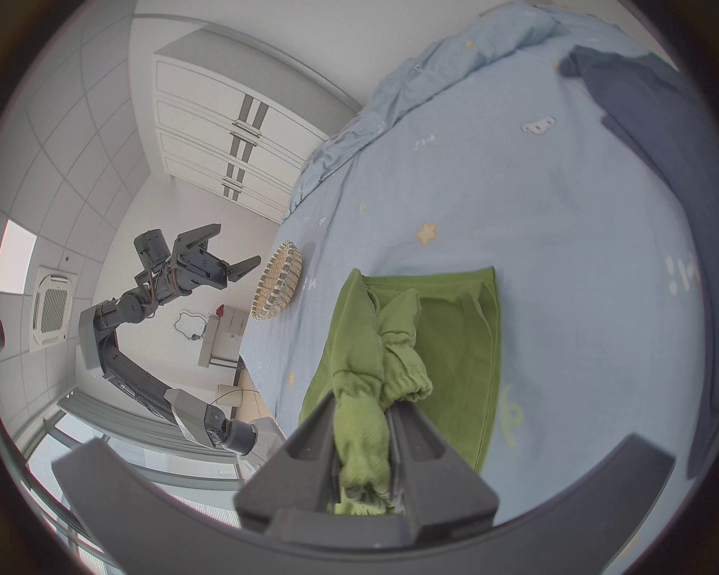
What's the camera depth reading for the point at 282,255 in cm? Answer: 69.5
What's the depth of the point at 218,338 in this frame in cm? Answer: 272.9
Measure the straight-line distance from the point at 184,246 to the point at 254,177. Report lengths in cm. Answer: 188.8
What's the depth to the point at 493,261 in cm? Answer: 17.8
